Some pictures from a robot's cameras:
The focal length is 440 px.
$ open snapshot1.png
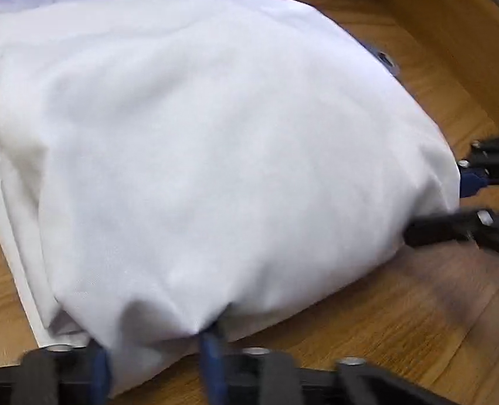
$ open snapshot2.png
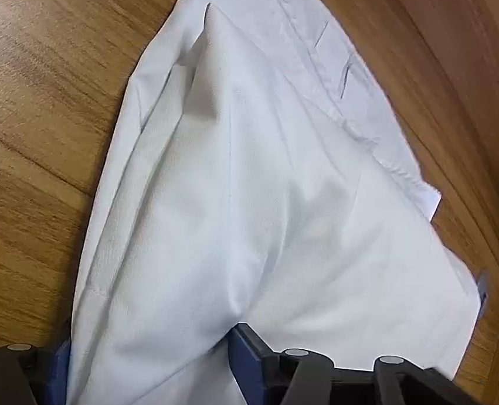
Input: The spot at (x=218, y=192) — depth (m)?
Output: 0.15
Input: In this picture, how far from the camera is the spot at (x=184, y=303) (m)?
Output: 0.13
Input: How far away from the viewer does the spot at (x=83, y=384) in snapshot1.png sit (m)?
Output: 0.09
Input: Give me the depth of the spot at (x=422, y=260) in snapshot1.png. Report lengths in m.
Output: 0.26
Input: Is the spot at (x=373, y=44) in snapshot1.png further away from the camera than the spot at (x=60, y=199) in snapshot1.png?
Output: Yep
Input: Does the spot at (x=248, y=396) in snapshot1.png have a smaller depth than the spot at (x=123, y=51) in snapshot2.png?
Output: Yep
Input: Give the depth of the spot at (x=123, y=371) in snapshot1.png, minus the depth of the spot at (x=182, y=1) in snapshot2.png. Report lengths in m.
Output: -0.06
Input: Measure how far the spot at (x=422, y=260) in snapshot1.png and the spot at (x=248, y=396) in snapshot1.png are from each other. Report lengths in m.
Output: 0.19
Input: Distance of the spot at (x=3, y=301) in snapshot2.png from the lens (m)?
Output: 0.13
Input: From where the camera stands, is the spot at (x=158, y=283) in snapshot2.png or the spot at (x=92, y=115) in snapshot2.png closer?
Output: spot at (x=158, y=283) in snapshot2.png
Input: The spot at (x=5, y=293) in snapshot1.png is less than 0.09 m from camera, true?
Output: Nope
